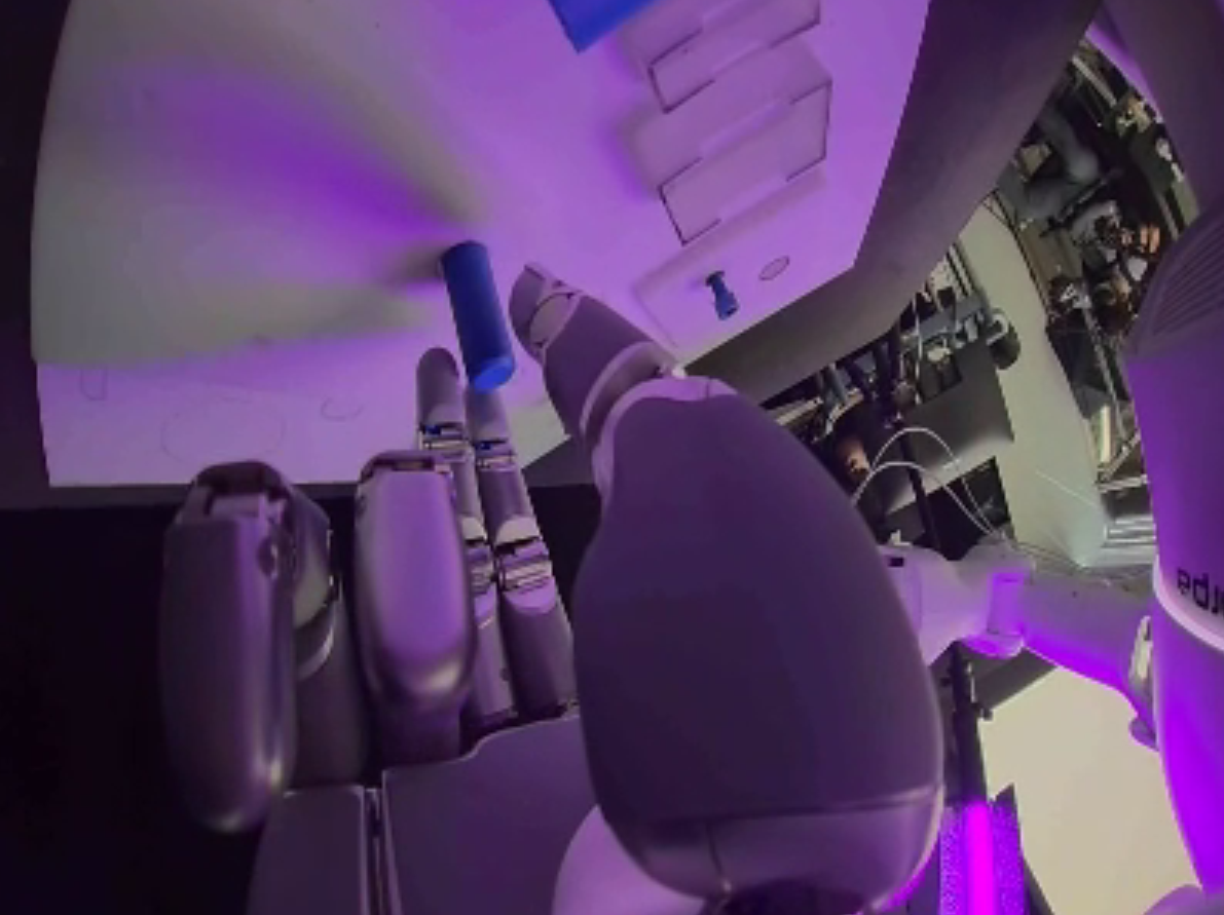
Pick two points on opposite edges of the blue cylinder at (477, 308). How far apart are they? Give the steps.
True size: about 4.2 cm
Edges: (462, 246), (496, 386)
Size in pixels = sqrt((496 - 462)^2 + (386 - 246)^2) = 144 px
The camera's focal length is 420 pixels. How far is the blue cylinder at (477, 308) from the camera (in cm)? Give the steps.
Depth = focal length * true size / size in pixels = 420 * 4.2 / 144 = 12.2 cm
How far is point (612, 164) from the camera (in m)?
0.131
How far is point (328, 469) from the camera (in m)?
0.238
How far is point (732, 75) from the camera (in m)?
0.096
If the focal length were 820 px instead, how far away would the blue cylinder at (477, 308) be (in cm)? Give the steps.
Depth = focal length * true size / size in pixels = 820 * 4.2 / 144 = 23.9 cm
